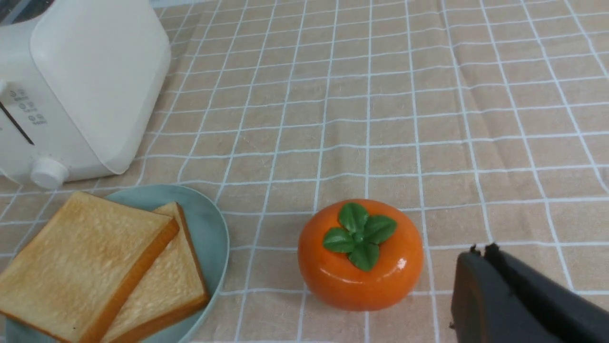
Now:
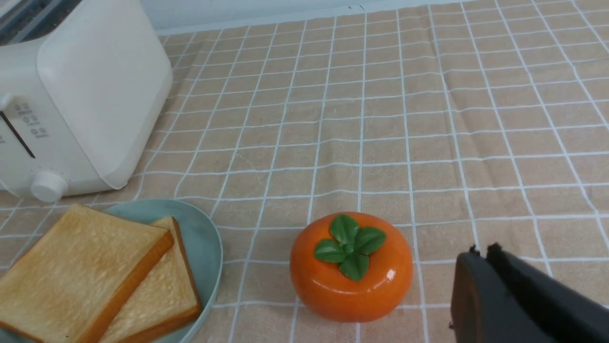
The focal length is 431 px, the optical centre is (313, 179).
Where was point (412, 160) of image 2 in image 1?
[420, 141]
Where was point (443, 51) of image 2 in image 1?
[452, 23]
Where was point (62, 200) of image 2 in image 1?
[63, 186]
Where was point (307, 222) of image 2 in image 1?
[314, 206]
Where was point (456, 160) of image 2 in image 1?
[466, 140]
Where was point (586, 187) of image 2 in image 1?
[600, 169]
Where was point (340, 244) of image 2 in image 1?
[350, 232]
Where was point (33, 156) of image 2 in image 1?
[32, 143]
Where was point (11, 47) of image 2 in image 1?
[5, 29]
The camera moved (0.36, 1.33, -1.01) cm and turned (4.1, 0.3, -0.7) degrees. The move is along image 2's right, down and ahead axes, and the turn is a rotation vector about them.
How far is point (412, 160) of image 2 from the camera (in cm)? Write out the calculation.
Same point in image 1: (420, 141)
Lens distortion: small
With the camera's turn undone = (420, 141) rotated by (-4.1, -0.3, 0.7) degrees = (417, 173)
Parallax in y = 173 − 160 = 13 px
Pixels from centre = 173 − 179 = -6 px
Depth = (focal length × move down − pixels from centre × move ahead) ÷ parallax = (431 × 1.33 − (-6) × (-1.01)) ÷ 13 = (573.23 − 6.06) ÷ 13 = 567.17 ÷ 13 = 43.6 cm
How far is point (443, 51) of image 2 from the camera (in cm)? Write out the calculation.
Same point in image 1: (452, 23)
Lens distortion: small
With the camera's turn undone = (452, 23) rotated by (-4.1, -0.3, 0.7) degrees = (448, 59)
Parallax in y = 59 − 51 = 8 px, too small to triangulate
Depth by eye ≈ 56.9 cm
